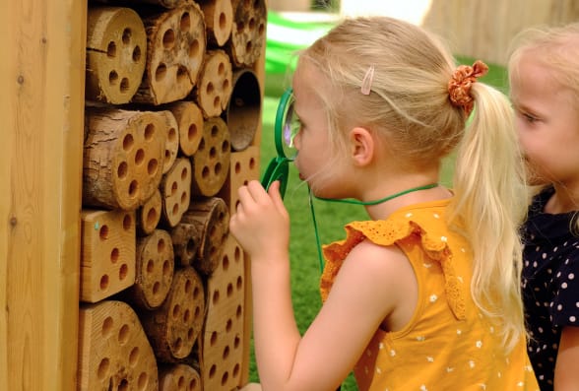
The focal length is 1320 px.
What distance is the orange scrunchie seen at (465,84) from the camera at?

1.37 m

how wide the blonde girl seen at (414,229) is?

0.30 m

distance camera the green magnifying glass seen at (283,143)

1.45 m

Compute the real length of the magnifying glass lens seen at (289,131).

0.07 m

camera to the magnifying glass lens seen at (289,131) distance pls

1.48 m

